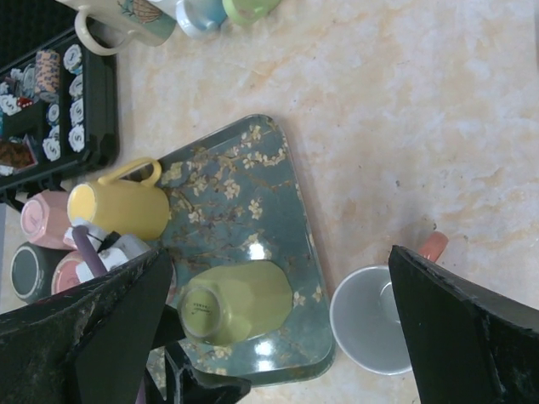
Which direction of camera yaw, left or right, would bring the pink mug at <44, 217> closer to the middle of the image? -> left
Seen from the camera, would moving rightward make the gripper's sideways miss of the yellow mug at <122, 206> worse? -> yes
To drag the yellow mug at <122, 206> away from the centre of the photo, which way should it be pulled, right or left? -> left
